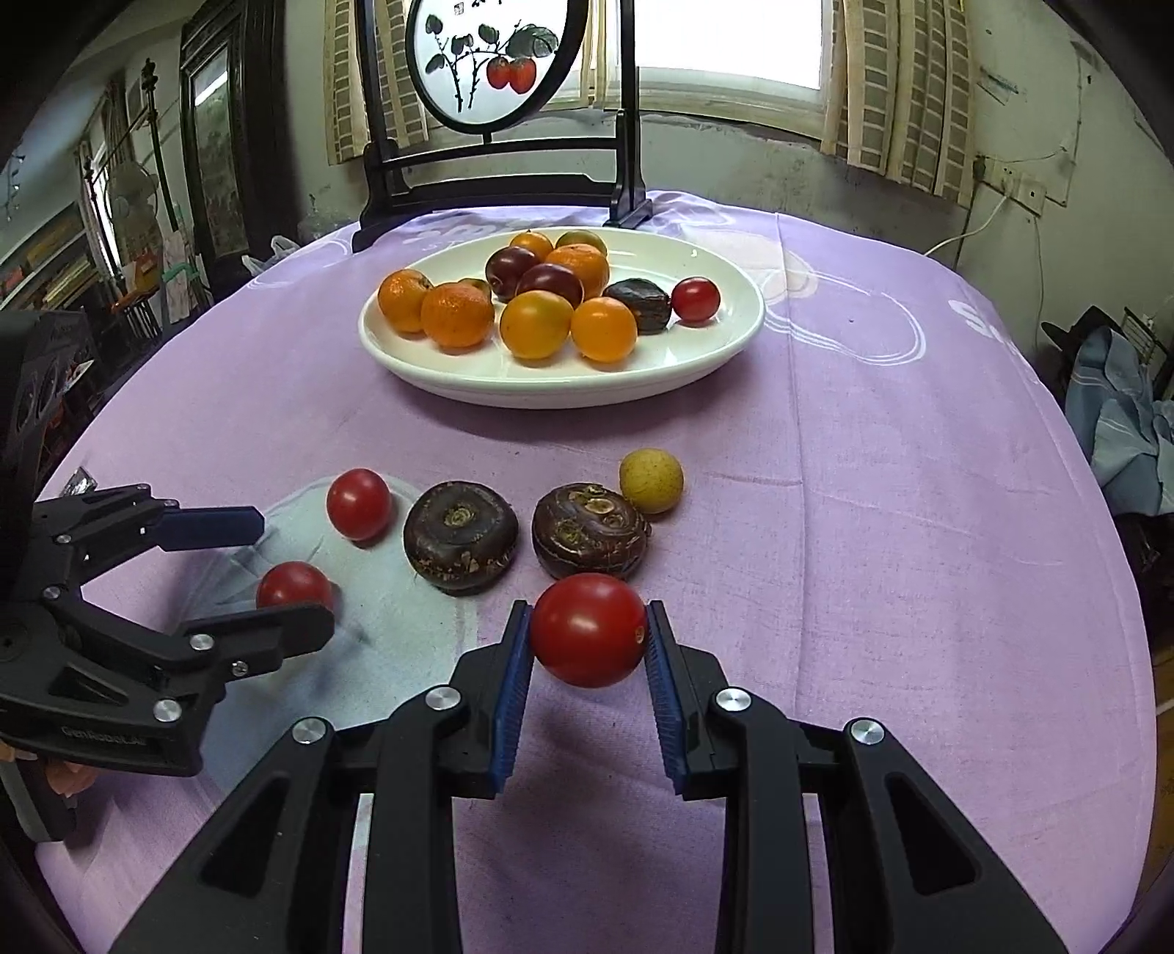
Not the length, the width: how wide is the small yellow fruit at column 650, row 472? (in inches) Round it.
approximately 1 in

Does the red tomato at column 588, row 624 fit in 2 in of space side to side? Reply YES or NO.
YES

